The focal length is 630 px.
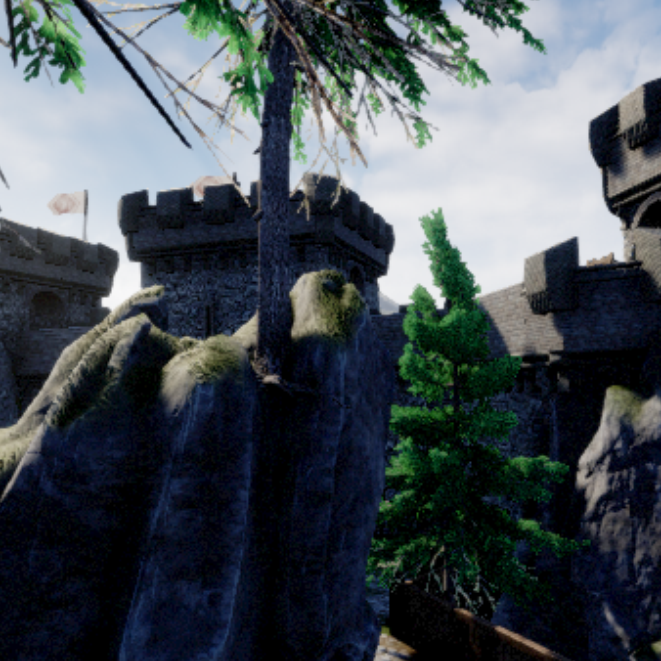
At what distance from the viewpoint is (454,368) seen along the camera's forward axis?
15682mm

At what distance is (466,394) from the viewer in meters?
15.9

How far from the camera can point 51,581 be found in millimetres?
4209

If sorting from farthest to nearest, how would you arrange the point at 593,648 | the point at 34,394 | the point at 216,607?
the point at 34,394
the point at 593,648
the point at 216,607

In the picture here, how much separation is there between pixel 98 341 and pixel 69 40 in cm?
233

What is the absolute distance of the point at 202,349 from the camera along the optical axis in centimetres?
503

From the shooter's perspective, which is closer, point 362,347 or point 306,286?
point 362,347

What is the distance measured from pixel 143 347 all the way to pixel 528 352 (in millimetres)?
17107

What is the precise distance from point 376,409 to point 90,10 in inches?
169

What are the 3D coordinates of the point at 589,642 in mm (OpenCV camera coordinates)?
(6323, 7574, 14476)

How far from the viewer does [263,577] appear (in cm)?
470

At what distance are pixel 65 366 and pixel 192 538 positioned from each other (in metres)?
2.62

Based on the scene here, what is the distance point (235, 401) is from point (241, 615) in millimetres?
1404

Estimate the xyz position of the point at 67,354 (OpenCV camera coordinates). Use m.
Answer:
(-2.31, 0.22, 6.18)

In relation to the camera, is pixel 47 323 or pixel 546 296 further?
pixel 47 323

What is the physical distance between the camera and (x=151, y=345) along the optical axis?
5.58m

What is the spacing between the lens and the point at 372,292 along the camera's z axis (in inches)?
1501

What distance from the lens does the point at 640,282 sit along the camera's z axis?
56.1 feet

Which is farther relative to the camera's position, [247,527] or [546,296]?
[546,296]

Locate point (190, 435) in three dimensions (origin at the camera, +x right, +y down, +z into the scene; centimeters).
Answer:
(-86, 67, 425)

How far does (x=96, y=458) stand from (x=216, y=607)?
4.11 feet

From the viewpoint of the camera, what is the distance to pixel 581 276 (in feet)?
59.0

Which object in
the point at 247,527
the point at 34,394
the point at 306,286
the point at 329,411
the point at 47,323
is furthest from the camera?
the point at 47,323
